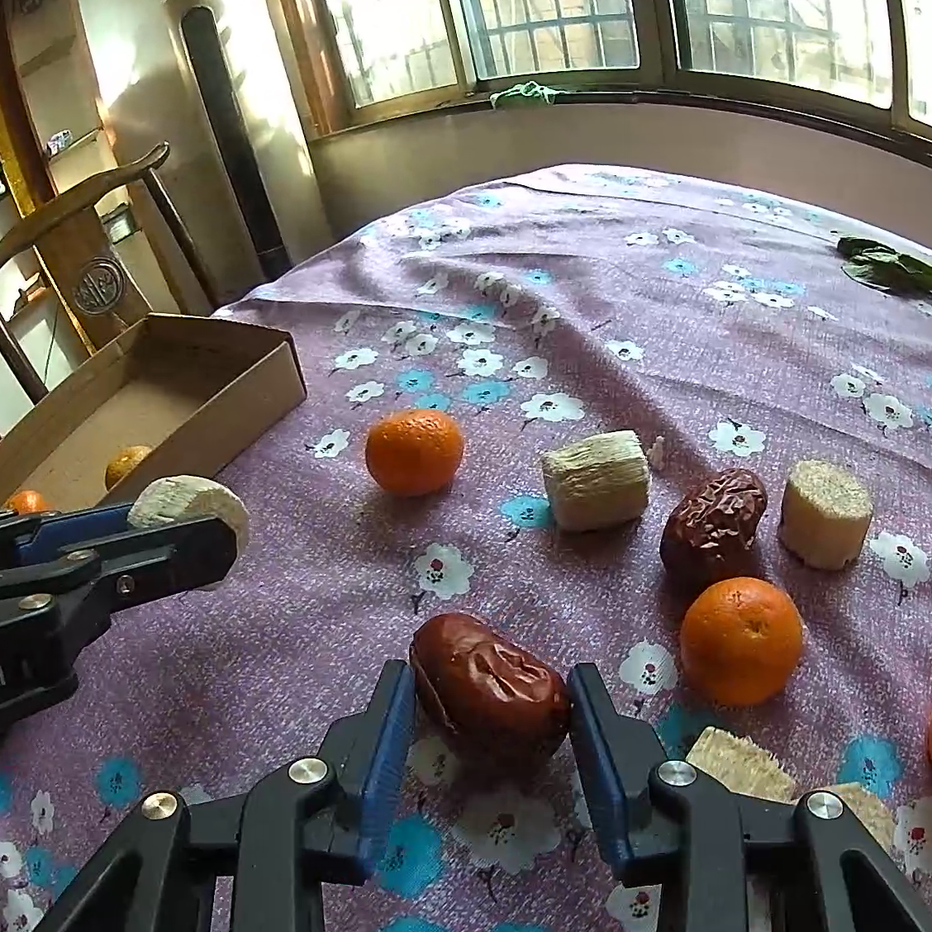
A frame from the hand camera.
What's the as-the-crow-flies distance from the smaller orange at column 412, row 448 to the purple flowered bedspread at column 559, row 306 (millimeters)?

roughly 133 millimeters

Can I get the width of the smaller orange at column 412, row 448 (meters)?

roughly 0.036 meters

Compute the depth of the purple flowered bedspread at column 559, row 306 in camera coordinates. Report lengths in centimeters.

roughly 24.6 centimeters

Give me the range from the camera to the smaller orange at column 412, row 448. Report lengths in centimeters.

roughly 17.4 centimeters

